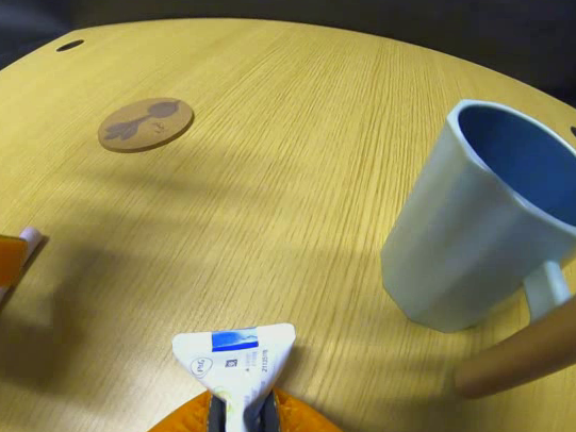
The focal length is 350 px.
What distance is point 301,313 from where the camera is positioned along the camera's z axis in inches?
6.59

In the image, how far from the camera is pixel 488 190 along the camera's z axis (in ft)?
0.314

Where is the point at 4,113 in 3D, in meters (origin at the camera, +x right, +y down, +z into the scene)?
(-0.353, -0.171, 0.311)

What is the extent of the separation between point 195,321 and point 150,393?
0.157 feet

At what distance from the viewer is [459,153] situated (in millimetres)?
103

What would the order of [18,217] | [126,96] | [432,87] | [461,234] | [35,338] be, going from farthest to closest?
[432,87]
[126,96]
[18,217]
[35,338]
[461,234]

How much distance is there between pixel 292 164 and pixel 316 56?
23.0cm

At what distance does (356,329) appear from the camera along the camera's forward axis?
0.535 feet

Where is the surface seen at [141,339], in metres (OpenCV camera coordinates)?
(-0.074, 0.071, 0.151)

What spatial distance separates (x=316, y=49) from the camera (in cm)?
39.7

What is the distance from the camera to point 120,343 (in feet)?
0.487

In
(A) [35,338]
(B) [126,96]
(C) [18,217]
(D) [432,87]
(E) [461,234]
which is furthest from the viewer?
(D) [432,87]

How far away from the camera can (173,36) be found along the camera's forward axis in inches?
17.28

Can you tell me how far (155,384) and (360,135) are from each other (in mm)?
246

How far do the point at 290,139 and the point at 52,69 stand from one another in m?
0.426

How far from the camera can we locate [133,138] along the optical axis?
254 millimetres

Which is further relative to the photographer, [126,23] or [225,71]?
[126,23]

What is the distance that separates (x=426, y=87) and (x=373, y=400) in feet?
1.178

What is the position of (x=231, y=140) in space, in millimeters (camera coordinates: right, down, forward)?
(-42, -67, 257)

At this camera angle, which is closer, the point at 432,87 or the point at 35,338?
the point at 35,338

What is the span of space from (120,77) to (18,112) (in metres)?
0.140

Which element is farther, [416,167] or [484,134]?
[416,167]

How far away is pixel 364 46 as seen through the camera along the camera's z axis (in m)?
0.423
